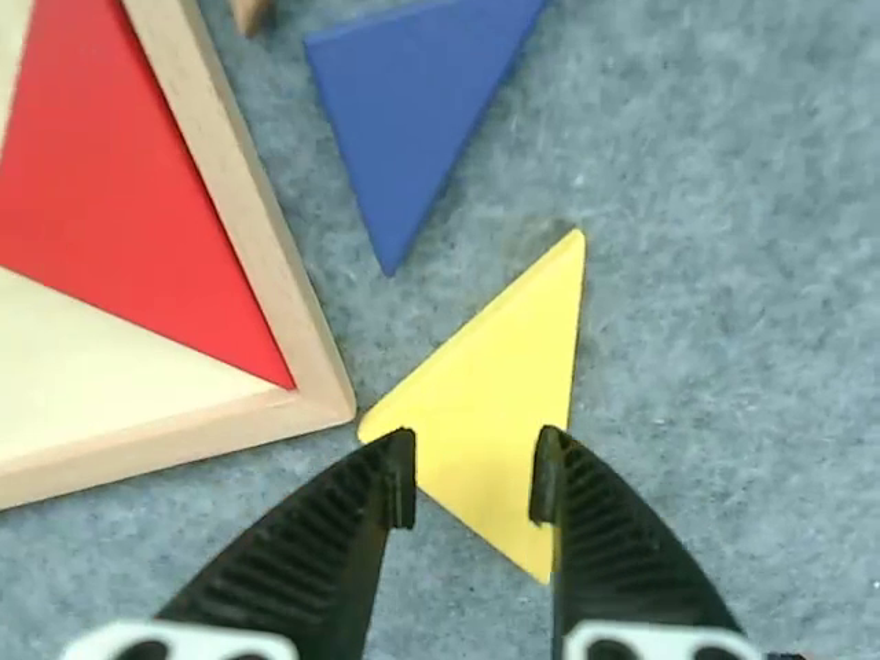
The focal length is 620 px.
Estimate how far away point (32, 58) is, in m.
0.11
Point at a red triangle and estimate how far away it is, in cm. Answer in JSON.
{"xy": [107, 216], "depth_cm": 12.2}
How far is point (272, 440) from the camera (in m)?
0.14
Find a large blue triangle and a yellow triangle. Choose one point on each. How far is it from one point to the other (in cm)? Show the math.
Large blue triangle: at (407, 76), depth: about 11.2 cm
Yellow triangle: at (477, 402), depth: about 14.4 cm
Offset across the image: about 6.4 cm
Depth offset = 14.4 - 11.2 = 3.2 cm
Straight-line distance = sqrt(offset across the image^2 + depth offset^2) = sqrt(6.4^2 + 3.2^2) = 7.2 cm
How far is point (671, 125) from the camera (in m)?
0.12
